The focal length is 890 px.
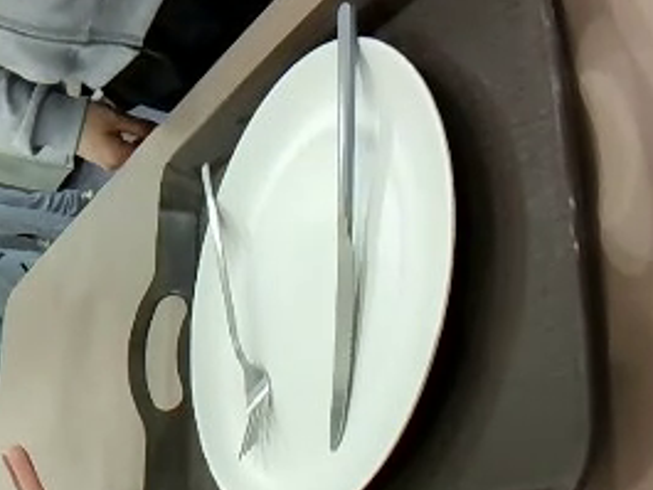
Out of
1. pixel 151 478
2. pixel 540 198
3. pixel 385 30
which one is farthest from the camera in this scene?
pixel 151 478

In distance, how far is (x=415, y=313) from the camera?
0.38 meters

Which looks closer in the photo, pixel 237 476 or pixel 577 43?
pixel 577 43

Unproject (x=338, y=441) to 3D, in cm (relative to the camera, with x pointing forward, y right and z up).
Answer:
(41.8, 0.7, -9.3)

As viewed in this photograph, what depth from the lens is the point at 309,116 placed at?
49.6 centimetres

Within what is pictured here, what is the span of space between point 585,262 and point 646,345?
0.04 meters

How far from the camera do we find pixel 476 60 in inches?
15.75

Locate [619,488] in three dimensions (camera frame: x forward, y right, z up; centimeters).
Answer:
(28.9, 10.3, -8.2)

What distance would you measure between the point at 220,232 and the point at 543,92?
0.848ft

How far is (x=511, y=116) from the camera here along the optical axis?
374mm

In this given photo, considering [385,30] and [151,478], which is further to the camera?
[151,478]

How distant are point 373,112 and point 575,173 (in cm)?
14.1

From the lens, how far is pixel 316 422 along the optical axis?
44.0cm

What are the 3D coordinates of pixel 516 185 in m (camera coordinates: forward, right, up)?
(0.363, 0.079, 0.025)

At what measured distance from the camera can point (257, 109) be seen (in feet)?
1.82

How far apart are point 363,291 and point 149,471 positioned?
0.27 metres

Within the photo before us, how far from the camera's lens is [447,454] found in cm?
36.7

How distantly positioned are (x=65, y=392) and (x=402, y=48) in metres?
0.59

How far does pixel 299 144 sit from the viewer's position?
506 mm

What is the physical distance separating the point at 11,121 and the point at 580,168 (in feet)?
2.27

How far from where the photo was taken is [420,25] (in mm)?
442

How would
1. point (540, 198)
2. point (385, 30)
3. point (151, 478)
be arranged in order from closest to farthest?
point (540, 198) < point (385, 30) < point (151, 478)

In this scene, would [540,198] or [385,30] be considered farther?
[385,30]
